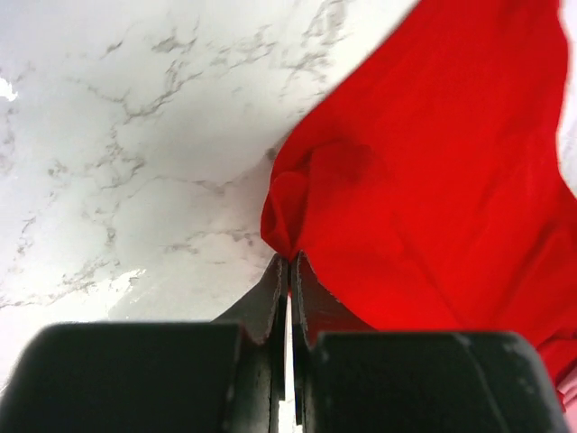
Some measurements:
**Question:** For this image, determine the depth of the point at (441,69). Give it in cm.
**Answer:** 24.6 centimetres

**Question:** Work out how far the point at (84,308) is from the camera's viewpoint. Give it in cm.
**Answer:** 15.7 centimetres

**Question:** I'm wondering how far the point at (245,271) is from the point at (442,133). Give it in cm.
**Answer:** 17.8 centimetres

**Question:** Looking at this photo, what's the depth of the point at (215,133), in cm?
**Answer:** 17.2 centimetres

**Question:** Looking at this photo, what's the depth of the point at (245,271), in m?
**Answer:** 0.199 metres

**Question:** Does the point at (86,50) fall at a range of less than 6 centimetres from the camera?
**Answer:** No

